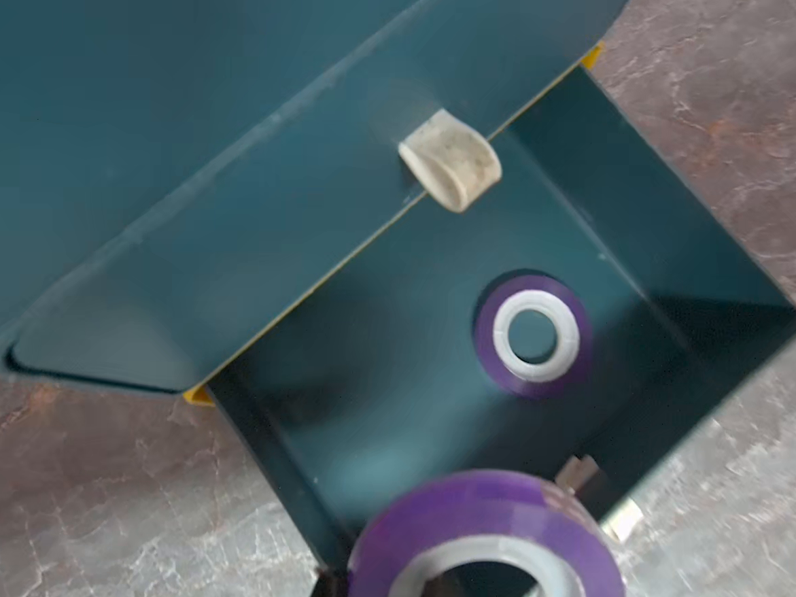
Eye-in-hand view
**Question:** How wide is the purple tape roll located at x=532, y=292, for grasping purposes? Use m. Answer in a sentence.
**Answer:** The purple tape roll located at x=532, y=292 is approximately 0.056 m in width.

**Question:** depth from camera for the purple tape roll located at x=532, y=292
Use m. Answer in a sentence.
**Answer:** The purple tape roll located at x=532, y=292 sits 0.218 m from the camera.

